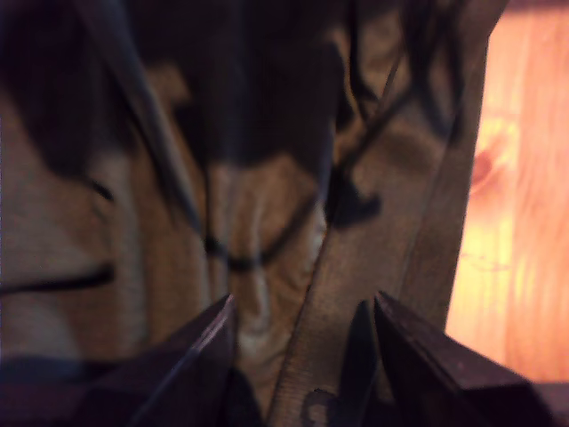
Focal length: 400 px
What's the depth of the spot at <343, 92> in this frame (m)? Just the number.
0.155
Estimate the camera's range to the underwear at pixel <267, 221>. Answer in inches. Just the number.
5.7
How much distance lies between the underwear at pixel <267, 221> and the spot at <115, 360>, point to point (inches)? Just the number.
2.6
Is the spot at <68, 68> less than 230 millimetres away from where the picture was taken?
Yes.
